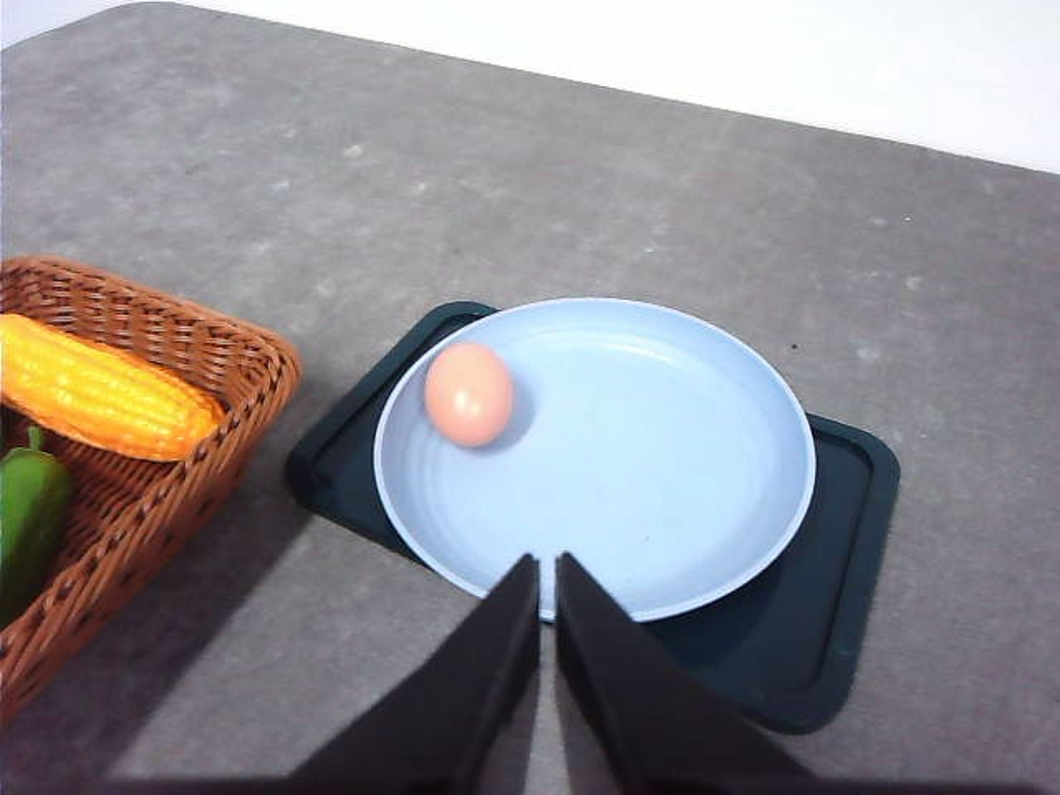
> I want to know how far the brown wicker basket @ (138, 509) is from the camera.
(A) 0.077m
(B) 0.276m
(C) 0.040m
(D) 0.145m
(B)
> Is the pinkish-tan egg @ (469, 393)'s width under 0.02m?
(A) No
(B) Yes
(A)
> Please compare the pinkish-tan egg @ (469, 393) and the black tray @ (774, 646) and say which is nearer to the camera.
(A) the black tray
(B) the pinkish-tan egg
(A)
